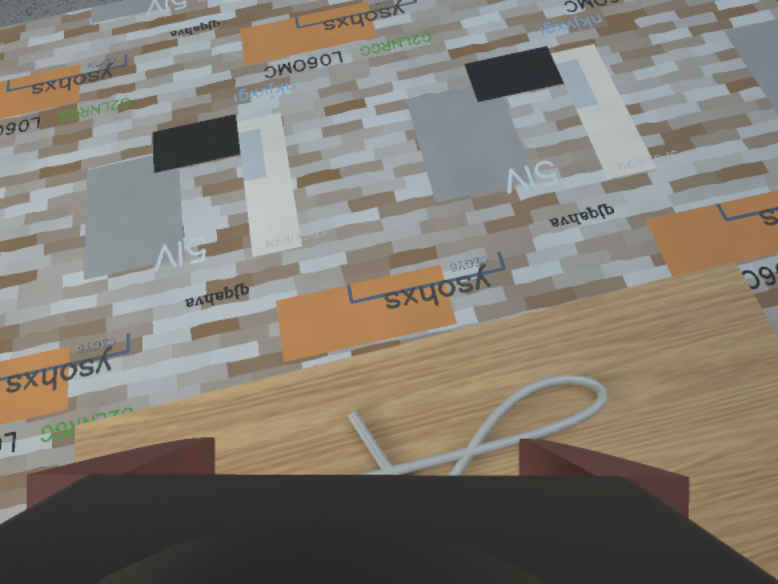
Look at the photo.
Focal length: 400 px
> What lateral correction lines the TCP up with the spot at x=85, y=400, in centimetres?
Left 16.7 centimetres.
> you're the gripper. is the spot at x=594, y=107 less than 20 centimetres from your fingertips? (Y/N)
N.
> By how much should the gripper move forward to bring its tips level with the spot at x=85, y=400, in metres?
0.089 metres.
